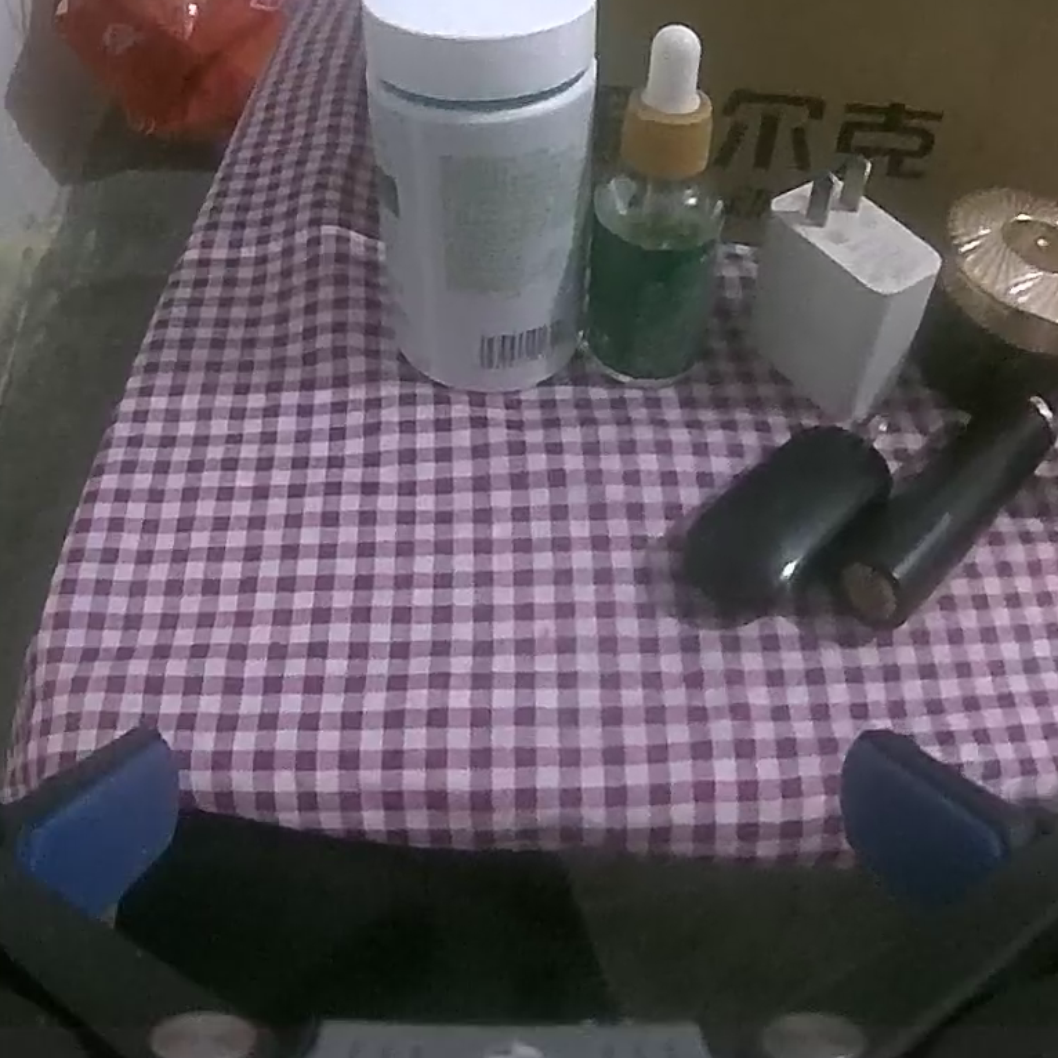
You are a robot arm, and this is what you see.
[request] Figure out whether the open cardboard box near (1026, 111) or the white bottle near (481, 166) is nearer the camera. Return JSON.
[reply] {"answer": "white bottle"}
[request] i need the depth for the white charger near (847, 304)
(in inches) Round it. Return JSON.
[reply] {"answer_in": 10}
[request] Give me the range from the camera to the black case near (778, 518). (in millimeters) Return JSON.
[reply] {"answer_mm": 235}
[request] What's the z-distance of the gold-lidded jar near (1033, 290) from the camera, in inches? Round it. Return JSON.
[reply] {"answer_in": 10}
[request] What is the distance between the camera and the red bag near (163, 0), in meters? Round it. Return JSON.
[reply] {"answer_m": 0.93}
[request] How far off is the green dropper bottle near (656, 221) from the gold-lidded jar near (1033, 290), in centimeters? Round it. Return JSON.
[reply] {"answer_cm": 11}
